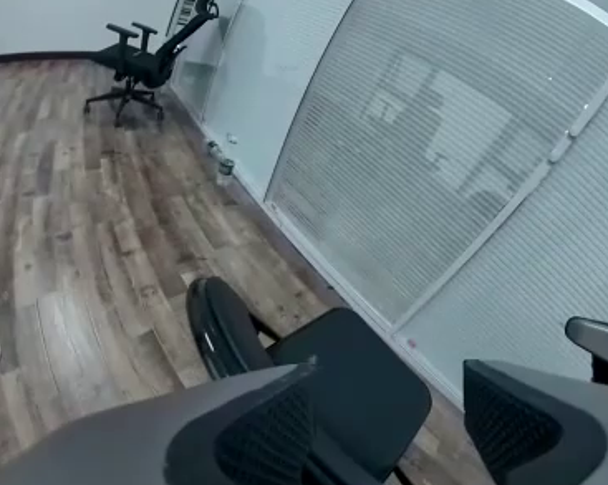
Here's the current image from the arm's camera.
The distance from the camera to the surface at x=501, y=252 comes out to 28 inches.
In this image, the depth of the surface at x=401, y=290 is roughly 43 inches.
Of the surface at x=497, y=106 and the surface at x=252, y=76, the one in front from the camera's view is the surface at x=497, y=106.
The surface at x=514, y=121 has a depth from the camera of 23 inches.
